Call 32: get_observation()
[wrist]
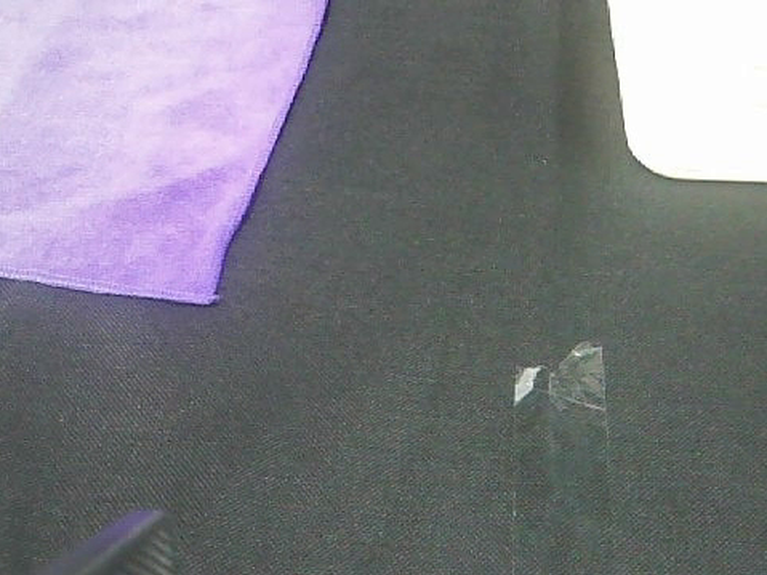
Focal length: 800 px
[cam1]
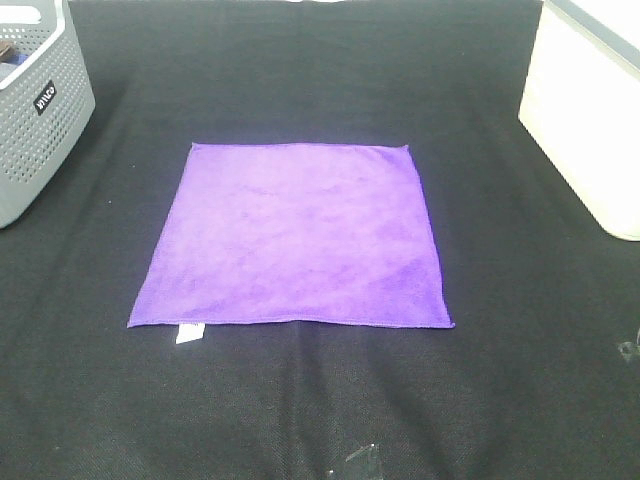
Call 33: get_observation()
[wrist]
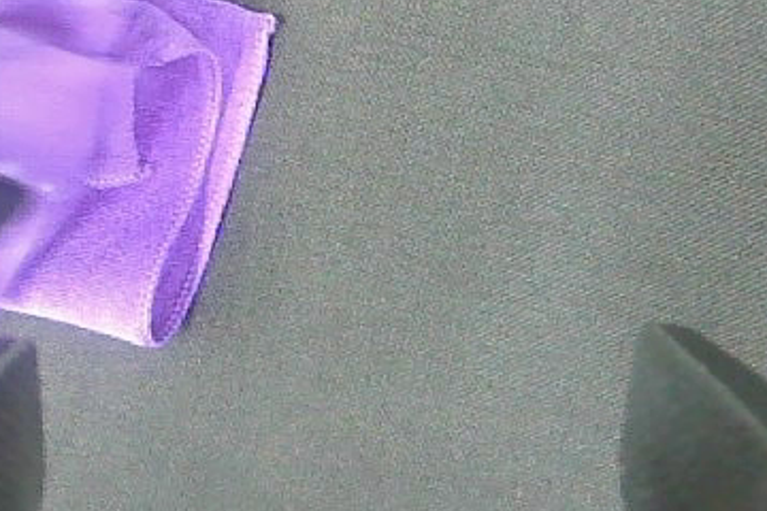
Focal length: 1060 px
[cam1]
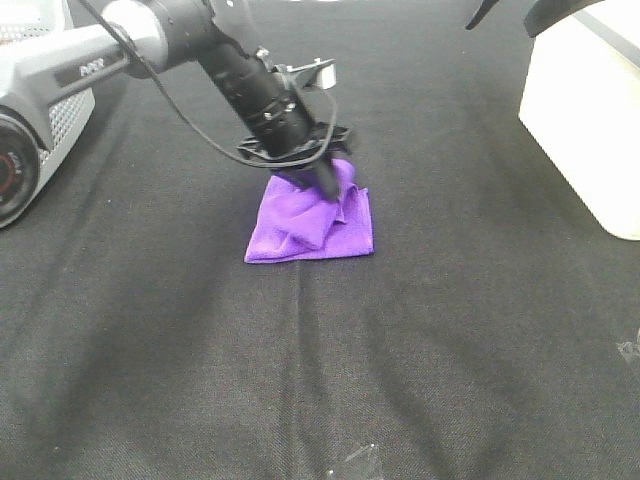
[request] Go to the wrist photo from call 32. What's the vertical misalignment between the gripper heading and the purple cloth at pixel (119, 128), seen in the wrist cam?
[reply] 1.2 inches up
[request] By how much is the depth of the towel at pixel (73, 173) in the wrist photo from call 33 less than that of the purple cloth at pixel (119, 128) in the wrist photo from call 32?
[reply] 3.4 inches
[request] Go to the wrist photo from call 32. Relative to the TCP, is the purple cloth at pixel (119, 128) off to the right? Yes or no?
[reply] No
